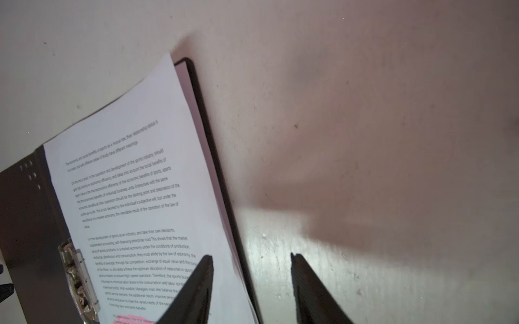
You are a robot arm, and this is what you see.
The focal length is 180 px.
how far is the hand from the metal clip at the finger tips Roughly 25.4 cm.
